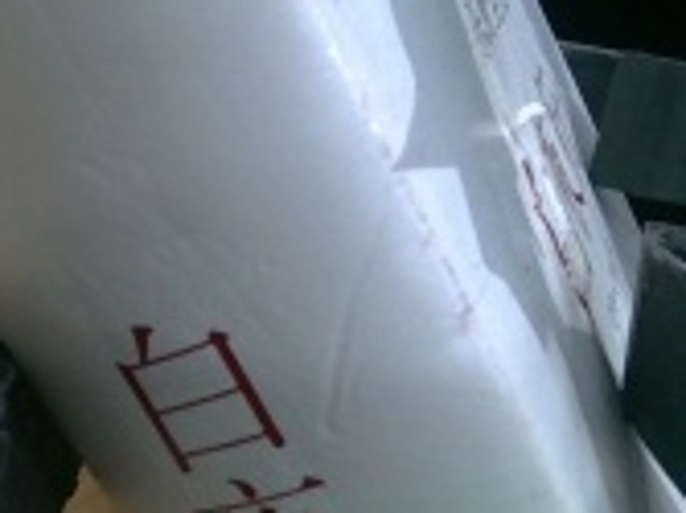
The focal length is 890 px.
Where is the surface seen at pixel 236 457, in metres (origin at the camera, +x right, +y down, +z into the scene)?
(-0.009, 0.017, 0.074)

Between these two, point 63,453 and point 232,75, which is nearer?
point 232,75

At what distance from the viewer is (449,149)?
7.9cm

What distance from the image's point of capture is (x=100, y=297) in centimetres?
7.1

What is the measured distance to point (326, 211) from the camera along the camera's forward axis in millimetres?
66

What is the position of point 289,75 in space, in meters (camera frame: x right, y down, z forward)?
(-0.004, -0.013, 0.064)

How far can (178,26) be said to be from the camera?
6.1 centimetres

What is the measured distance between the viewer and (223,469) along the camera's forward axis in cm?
7.5

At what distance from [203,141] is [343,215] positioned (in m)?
0.012

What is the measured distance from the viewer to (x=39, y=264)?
0.071m

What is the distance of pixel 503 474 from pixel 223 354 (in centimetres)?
2.4

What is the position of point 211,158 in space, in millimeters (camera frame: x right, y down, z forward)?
(-10, -7, 64)

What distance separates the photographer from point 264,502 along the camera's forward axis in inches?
2.95

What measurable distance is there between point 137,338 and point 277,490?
17 mm

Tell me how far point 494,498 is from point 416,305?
17mm

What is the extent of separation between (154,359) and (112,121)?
20 mm

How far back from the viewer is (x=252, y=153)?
0.212 ft

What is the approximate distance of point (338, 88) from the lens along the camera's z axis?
2.56 inches
